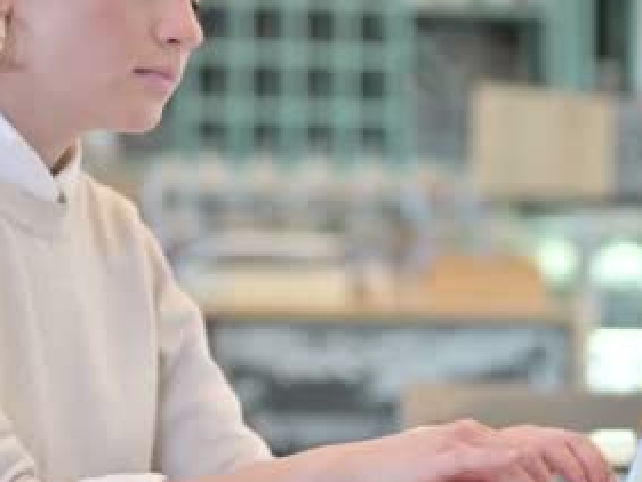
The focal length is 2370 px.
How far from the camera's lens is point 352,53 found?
1107 cm

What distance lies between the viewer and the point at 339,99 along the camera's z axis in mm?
11038

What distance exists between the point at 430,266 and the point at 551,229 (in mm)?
905

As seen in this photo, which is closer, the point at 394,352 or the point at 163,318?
the point at 163,318

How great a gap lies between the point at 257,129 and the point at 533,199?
4229 millimetres

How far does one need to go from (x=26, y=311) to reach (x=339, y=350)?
14.5ft

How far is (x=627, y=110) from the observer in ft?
27.1

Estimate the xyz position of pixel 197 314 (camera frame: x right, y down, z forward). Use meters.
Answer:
(-0.10, 0.06, 2.02)

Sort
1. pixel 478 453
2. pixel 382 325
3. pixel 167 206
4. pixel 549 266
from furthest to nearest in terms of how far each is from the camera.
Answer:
pixel 167 206
pixel 549 266
pixel 382 325
pixel 478 453

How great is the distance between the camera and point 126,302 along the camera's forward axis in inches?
75.8

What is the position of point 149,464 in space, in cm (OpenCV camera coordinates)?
(-14, 18, 194)

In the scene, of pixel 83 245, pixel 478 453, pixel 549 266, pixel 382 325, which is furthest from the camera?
pixel 549 266

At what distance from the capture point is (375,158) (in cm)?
1098

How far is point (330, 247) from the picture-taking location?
913 centimetres

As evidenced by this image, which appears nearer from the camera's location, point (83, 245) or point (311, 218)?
point (83, 245)

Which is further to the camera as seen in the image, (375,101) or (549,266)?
(375,101)

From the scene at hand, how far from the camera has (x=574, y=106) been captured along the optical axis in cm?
665

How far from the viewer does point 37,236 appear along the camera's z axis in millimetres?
1821

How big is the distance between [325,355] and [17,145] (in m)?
4.39

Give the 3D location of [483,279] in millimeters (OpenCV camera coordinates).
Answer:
(480, 115, 7025)

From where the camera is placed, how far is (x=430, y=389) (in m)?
3.15

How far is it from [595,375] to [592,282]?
1.74ft

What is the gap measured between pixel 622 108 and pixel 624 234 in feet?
3.63
